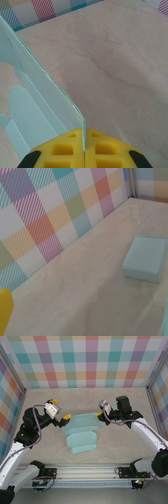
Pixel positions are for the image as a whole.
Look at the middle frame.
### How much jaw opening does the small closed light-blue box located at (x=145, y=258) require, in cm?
about 11.3cm

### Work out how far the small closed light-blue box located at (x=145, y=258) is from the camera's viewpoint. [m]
about 0.505m

